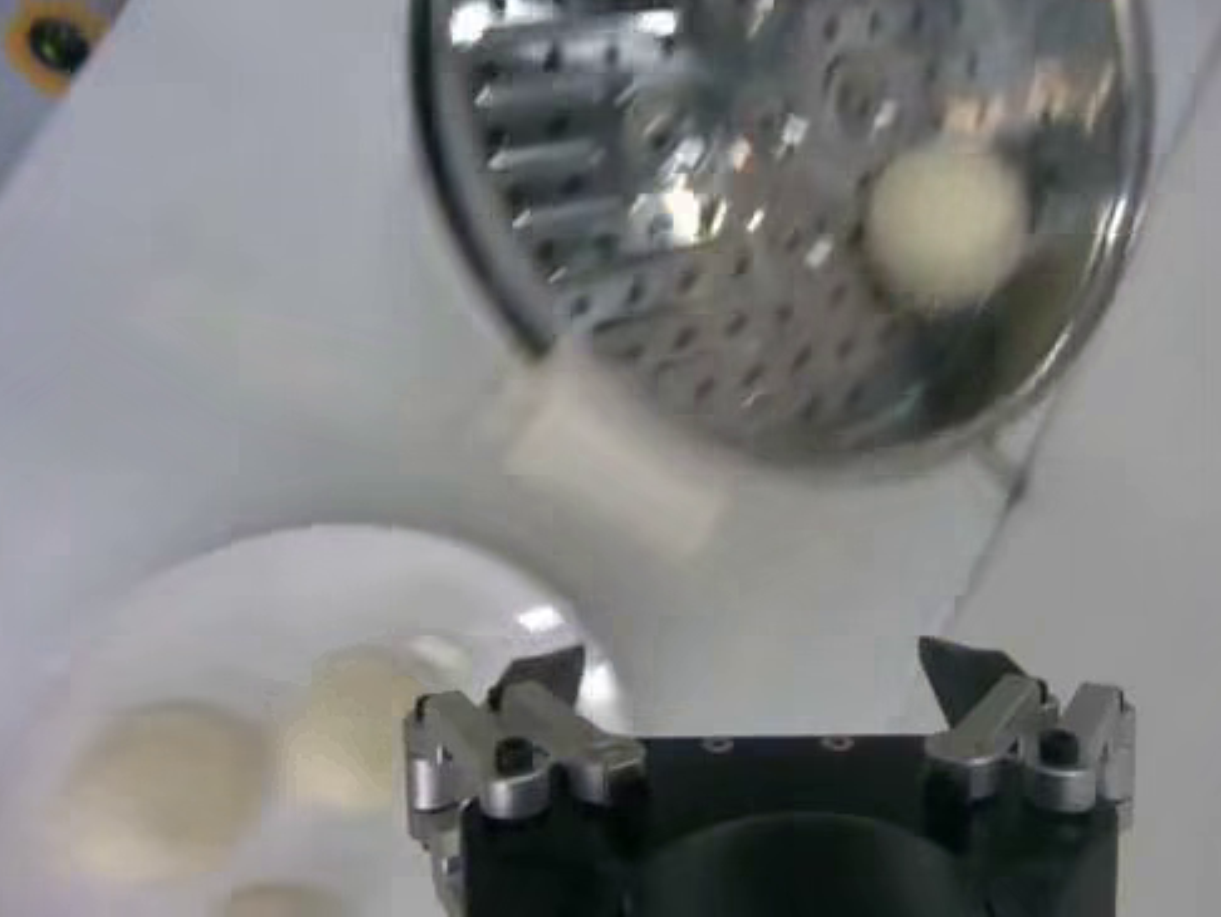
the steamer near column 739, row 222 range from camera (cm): 35.6
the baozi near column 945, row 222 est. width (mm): 73
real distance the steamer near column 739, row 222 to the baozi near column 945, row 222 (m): 0.088
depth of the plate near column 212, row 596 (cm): 39.4
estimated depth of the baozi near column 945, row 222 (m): 0.353
